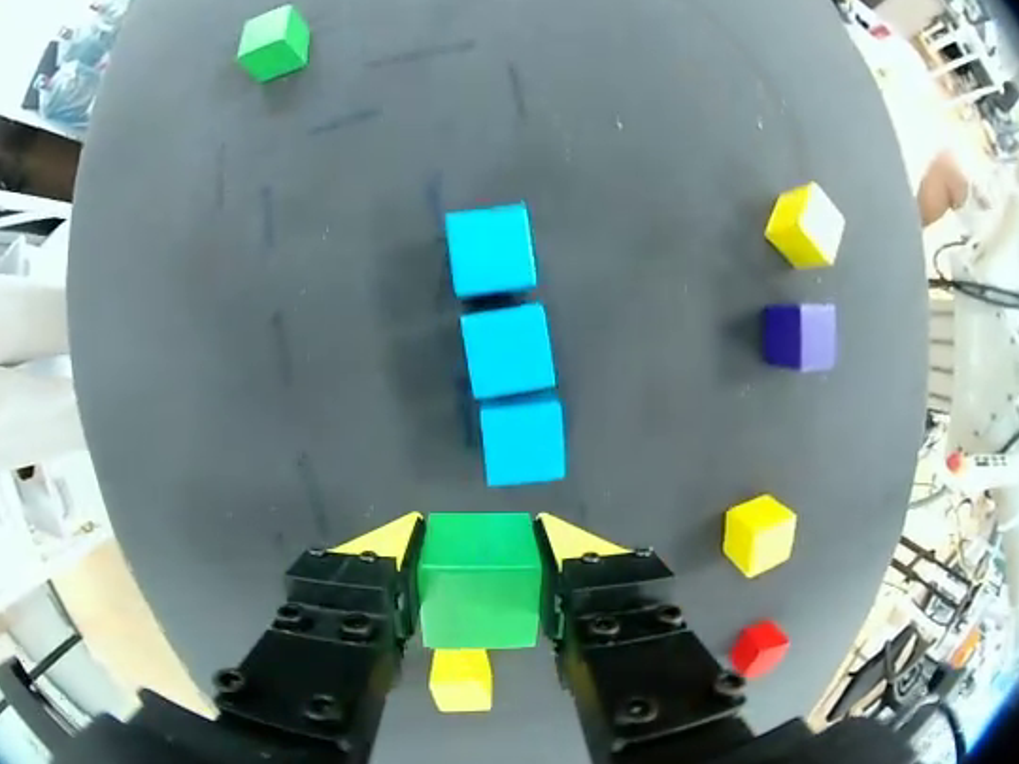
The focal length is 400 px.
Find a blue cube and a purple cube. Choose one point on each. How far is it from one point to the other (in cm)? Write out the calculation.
Blue cube: at (491, 255), depth ≈ 13.8 cm
Purple cube: at (797, 331), depth ≈ 13.9 cm
Difference across the image ≈ 14.4 cm
Depth difference = 13.9 - 13.8 = 0.1 cm
Total distance = sqrt(difference across the image^2 + depth difference^2) = sqrt(14.4^2 + 0.1^2) = 14.4 cm
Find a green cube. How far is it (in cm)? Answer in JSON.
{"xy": [480, 559], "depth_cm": 8.9}
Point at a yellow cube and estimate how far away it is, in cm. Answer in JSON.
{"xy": [759, 525], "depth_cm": 15.1}
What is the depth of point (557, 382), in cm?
17.1
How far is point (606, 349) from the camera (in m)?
0.17
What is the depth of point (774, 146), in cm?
15.2
